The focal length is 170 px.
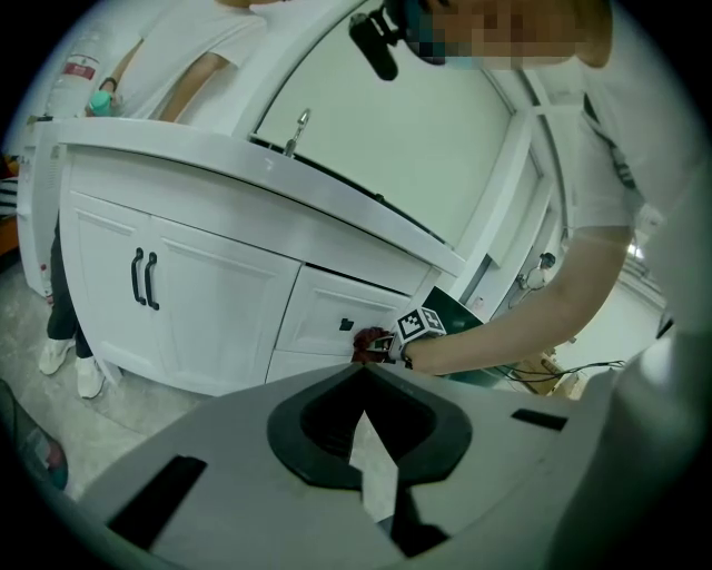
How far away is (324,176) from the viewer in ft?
0.702

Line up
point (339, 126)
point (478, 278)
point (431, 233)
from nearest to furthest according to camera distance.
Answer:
point (339, 126) → point (431, 233) → point (478, 278)

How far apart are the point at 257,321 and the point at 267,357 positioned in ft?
0.375

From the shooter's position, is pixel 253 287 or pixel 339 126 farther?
pixel 339 126

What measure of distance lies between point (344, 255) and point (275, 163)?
0.194m

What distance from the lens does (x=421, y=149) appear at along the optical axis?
84.7 centimetres

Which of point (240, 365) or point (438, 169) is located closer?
point (240, 365)

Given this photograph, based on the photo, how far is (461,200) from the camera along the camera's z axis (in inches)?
43.84

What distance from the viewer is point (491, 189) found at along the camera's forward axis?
3.639 ft

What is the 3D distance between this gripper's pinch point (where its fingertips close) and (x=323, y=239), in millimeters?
240

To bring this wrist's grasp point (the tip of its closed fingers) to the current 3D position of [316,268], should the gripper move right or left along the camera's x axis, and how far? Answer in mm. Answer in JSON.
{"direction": "left", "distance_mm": 92}

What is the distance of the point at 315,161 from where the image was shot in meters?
0.714

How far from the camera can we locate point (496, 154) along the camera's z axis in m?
1.026

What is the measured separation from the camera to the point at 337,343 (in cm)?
42.2

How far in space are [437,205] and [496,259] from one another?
4.197 ft

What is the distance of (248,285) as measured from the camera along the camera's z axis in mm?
281

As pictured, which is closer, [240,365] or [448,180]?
[240,365]

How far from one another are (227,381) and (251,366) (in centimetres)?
10.6

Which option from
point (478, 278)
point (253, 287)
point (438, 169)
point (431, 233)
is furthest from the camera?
point (478, 278)

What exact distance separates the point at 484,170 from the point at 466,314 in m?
1.361

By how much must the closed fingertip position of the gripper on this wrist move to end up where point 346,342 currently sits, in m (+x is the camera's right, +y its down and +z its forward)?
(-0.043, 0.104, 0.322)

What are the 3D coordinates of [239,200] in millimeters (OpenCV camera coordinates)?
(-190, -130, 218)

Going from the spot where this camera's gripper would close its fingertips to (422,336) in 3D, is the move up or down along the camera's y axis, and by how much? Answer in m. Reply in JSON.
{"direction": "down", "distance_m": 0.056}

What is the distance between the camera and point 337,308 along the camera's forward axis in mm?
375

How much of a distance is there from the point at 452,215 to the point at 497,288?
53.20 inches

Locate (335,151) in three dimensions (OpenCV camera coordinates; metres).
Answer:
(-0.124, -0.664, 0.721)

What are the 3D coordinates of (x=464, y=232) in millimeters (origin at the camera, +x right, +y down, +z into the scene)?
(887, -433, 1265)
